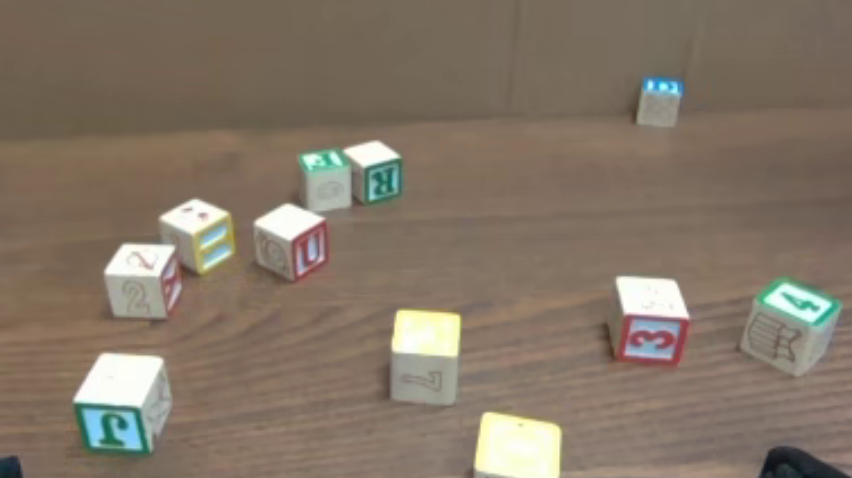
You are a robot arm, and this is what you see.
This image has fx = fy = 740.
Would pushing the white turtle-pictured cube at pixel (x=143, y=272) to the right, as seen from the camera, move it toward the yellow-faced cube at pixel (x=427, y=329)?
Answer:
yes
Suppose the picture is reflected across a vertical line. Would the white turtle-pictured cube at pixel (x=143, y=272) then sit to the right or left of the yellow-faced cube at pixel (x=427, y=329)?
Answer:
right
